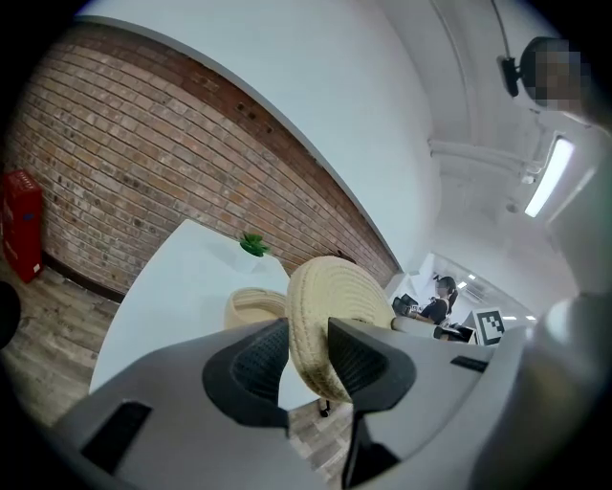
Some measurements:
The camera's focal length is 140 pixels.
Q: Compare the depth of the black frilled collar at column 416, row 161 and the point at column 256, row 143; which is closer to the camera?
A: not in the image
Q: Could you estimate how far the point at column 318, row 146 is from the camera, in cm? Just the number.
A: 70.3
